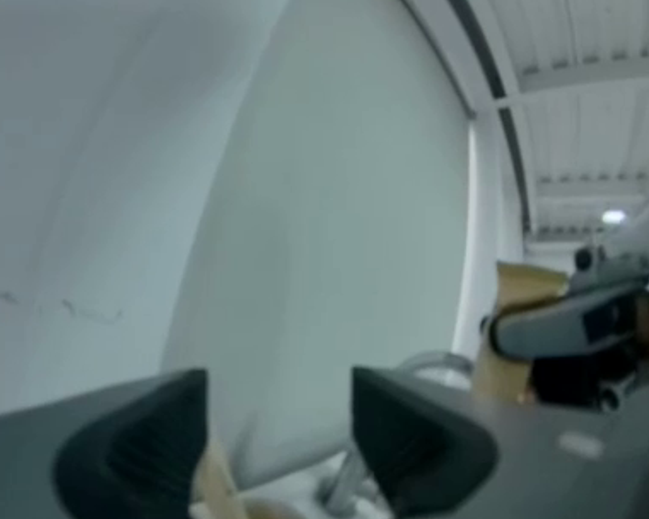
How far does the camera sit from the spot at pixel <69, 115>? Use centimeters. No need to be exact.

Its depth is about 10 centimeters.

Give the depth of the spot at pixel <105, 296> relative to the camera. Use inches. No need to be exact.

It's about 5 inches away.

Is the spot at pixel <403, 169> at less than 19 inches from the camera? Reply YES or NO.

NO.

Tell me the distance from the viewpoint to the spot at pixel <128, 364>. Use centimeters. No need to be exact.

The camera is 14 centimeters from the spot at pixel <128, 364>.

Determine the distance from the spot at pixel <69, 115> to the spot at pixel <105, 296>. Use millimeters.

I'd say 125 millimeters.

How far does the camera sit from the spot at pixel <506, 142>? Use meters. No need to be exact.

It's about 1.96 meters away.

